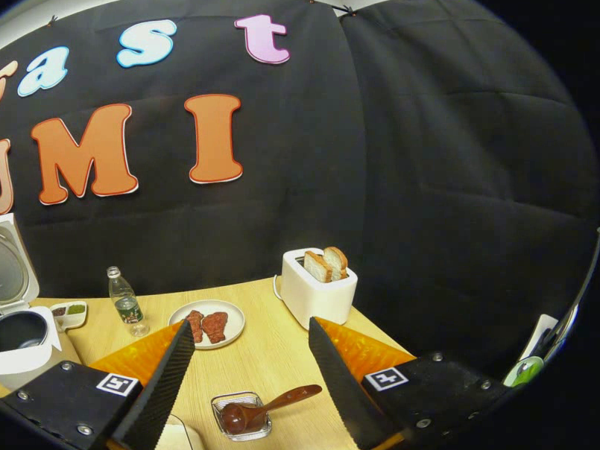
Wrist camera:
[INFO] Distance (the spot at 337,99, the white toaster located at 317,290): 72.7 centimetres
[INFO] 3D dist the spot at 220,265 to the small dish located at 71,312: 55.3 centimetres
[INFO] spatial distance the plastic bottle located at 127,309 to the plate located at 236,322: 26.8 centimetres
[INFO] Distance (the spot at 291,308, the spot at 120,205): 58.6 centimetres
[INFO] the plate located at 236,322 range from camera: 52.9 centimetres
